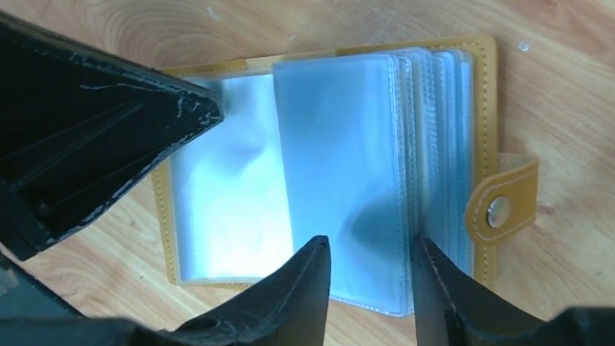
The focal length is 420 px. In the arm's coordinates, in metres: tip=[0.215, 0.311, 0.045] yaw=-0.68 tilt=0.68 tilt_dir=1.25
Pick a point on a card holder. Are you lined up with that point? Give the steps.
Card holder: at (443, 157)
Going straight down, the gripper lands at: (355, 245)
Offset right in the image: about 0.030 m
Offset up in the image: about 0.032 m
Image right, in the arm's axes = (cos(yaw), sin(yaw)) = (cos(-0.68), sin(-0.68)) = (0.778, -0.629)
Image up, in the arm's axes = (-sin(yaw), cos(yaw)) = (0.629, 0.778)
Move = offset right * image right + offset up * image up = 0.030 * (0.778, -0.629) + 0.032 * (0.629, 0.778) = (0.043, 0.006) m
New position = tip + move = (0.215, 0.311) + (0.043, 0.006) = (0.258, 0.317) m
Length of the move = sqrt(0.043^2 + 0.006^2) = 0.043 m
Lined up (within 0.02 m)? 0.043 >= 0.02, so no
